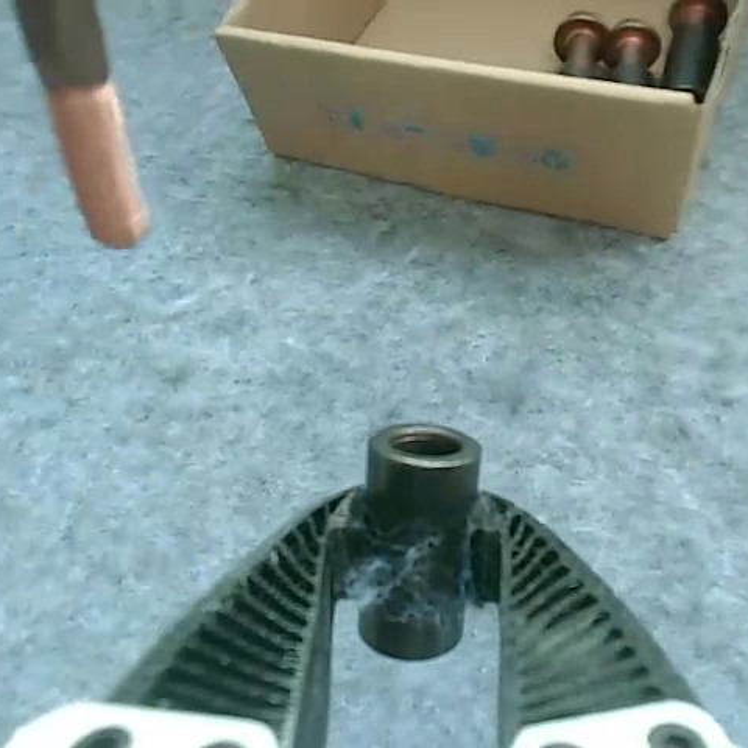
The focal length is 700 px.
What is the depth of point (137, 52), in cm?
32.0
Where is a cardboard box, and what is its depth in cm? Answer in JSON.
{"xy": [433, 94], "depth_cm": 20.9}
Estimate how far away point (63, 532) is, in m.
0.199
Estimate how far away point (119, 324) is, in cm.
23.6
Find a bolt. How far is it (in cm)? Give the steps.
Pixel: (580, 38)
Edge pixels: (553, 45), (603, 45)
Apparent span = 603 − 553 = 50 px
Actual span ≈ 1.8 cm
Depth = focal length × actual span ÷ apparent span = 700 × 1.8 ÷ 50 = 25.2 cm
